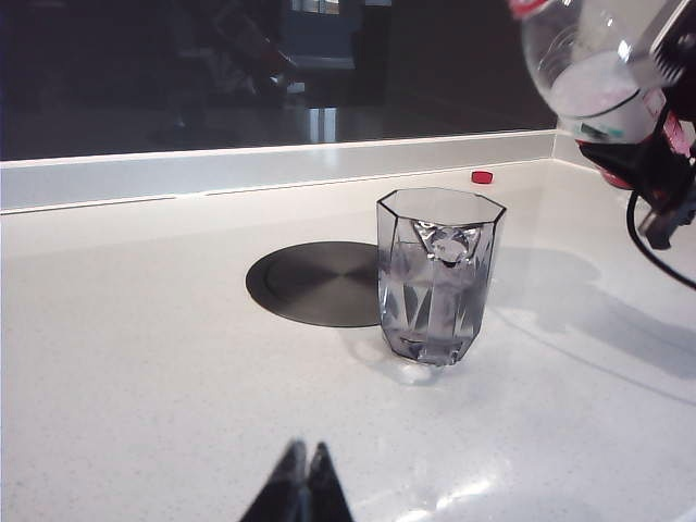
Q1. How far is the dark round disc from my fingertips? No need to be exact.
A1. 34cm.

